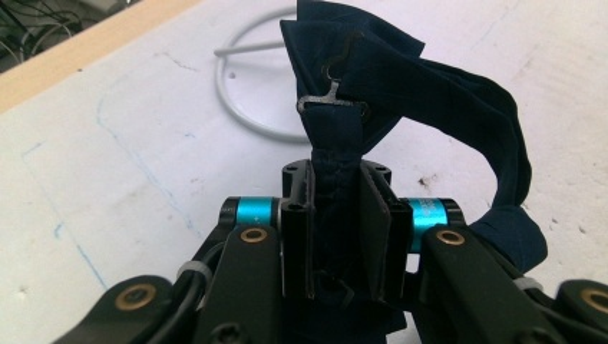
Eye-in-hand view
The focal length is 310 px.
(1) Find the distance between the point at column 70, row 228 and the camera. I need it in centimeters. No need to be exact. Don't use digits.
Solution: eighteen centimetres
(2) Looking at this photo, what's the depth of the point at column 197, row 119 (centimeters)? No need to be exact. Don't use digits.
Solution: twenty-two centimetres
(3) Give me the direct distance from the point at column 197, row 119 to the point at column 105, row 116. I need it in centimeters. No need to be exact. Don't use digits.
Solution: seven centimetres
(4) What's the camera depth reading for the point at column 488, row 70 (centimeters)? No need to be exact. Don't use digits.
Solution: twenty-three centimetres
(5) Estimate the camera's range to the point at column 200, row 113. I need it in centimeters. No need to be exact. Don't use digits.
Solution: twenty-two centimetres
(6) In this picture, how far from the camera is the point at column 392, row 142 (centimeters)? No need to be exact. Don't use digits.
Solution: twenty centimetres
